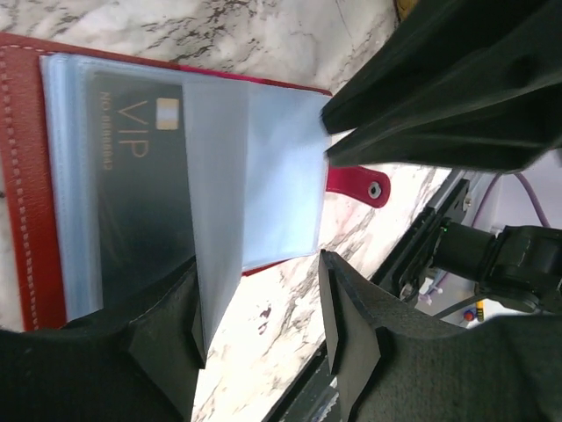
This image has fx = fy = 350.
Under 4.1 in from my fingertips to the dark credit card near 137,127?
Yes

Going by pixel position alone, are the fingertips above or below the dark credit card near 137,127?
Below

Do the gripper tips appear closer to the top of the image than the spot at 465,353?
Yes

